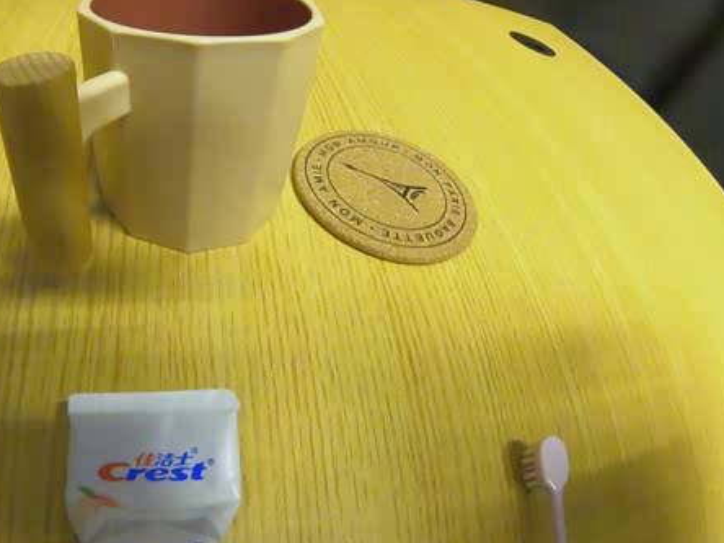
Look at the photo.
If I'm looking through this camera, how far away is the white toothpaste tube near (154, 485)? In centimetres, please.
11.0 centimetres.
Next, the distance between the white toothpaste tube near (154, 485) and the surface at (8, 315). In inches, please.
3.9 inches.
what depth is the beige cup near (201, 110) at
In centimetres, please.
14.3 centimetres.
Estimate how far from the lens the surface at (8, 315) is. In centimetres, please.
15.4 centimetres.
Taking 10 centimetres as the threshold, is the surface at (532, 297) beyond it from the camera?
Yep.
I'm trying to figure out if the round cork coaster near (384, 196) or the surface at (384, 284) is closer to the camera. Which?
The surface at (384, 284).
